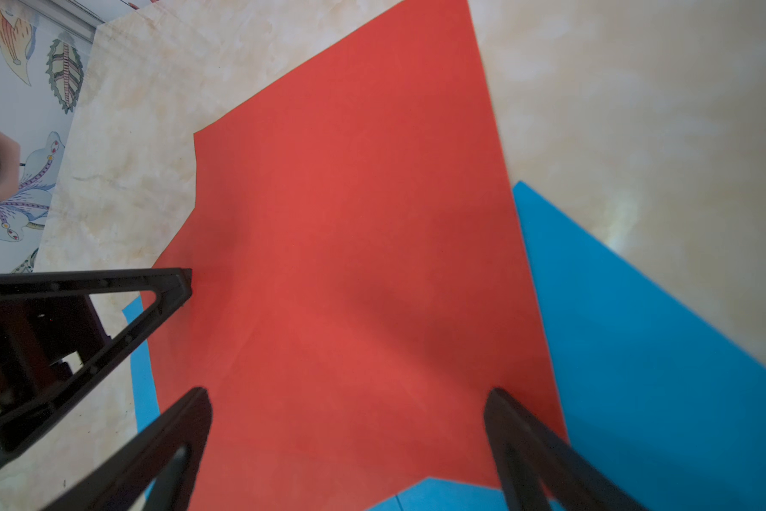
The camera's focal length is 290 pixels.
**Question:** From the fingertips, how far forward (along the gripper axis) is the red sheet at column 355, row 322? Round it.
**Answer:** About 4 cm, forward only.

